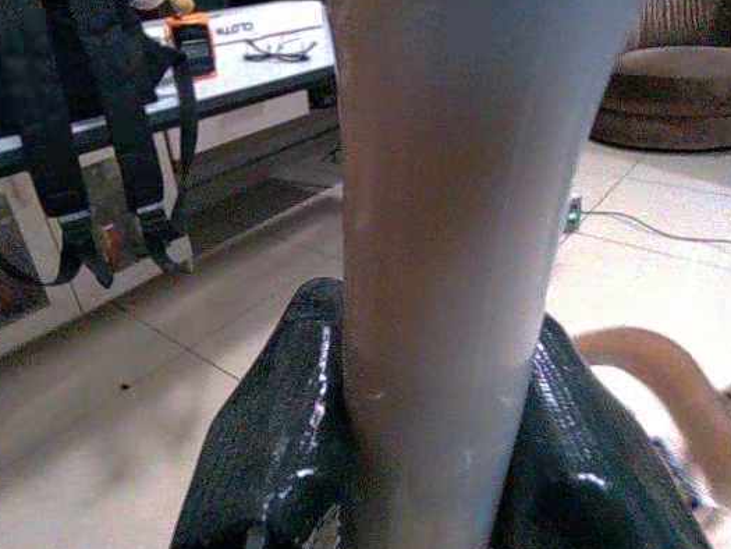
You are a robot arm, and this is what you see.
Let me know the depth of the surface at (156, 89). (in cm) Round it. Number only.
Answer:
72
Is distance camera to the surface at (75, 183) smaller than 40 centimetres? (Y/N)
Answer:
N
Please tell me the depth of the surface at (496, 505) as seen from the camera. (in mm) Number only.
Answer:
68
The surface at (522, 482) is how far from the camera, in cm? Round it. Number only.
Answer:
6
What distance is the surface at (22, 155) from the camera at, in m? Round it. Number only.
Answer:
0.58
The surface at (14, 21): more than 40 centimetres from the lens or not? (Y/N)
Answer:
Y
